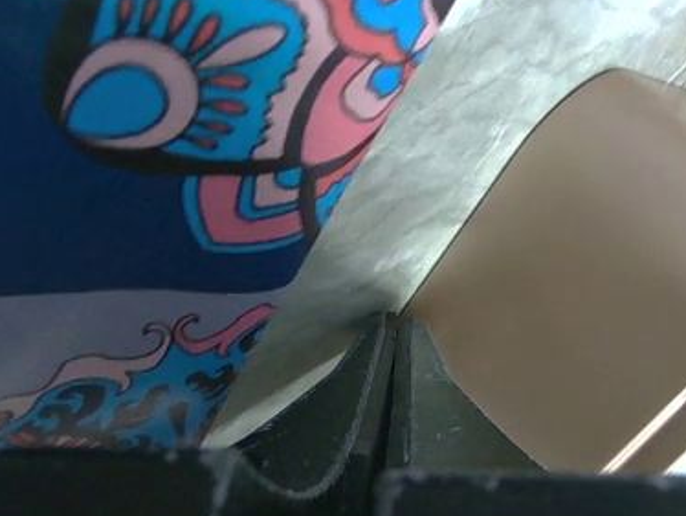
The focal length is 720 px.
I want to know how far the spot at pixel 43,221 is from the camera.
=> 2.6 in.
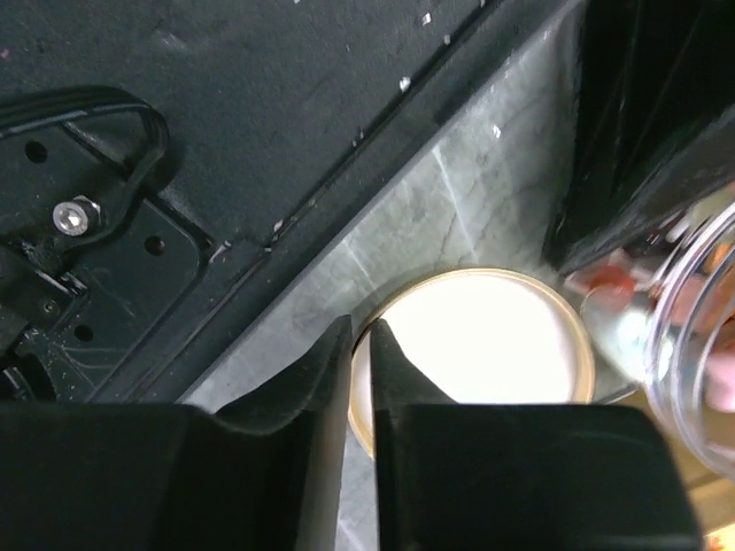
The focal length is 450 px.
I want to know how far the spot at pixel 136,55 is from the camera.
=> 4.9 in.
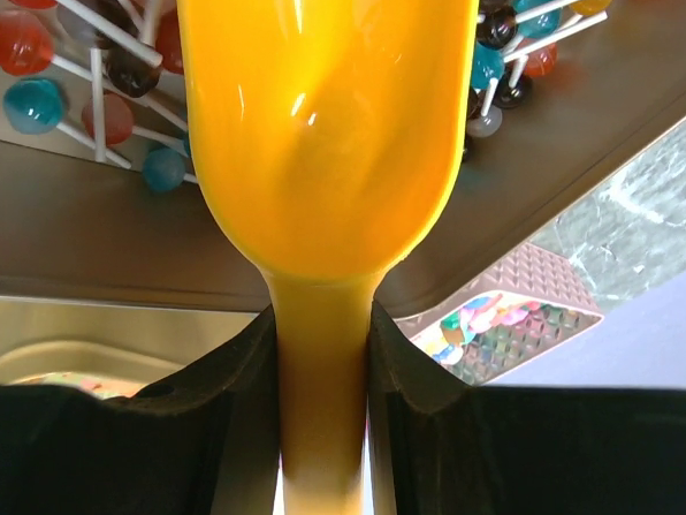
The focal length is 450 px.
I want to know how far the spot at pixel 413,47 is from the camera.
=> 3.7 in.
